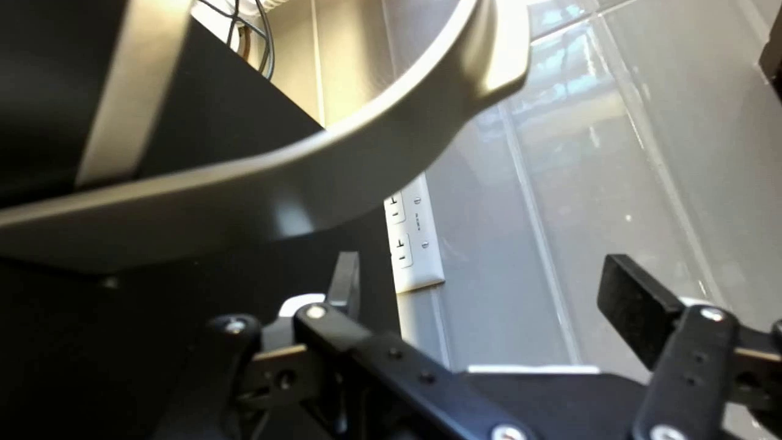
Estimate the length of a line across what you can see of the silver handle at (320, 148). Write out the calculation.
Physical size: about 13.0 cm
Edge pixels: (61, 267), (530, 53)
Apparent size = sqrt((530 - 61)^2 + (267 - 53)^2) = 516 px
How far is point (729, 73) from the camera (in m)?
0.358
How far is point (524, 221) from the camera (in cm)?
39.8
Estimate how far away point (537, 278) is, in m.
0.379
